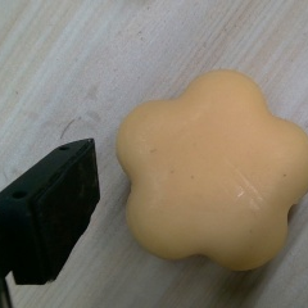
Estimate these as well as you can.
Camera distance of the flower-shaped orange soap at pixel (217, 169) in cm?
7.7
How wide do my fingers need to spread to hold the flower-shaped orange soap at pixel (217, 169) in cm?
5.8
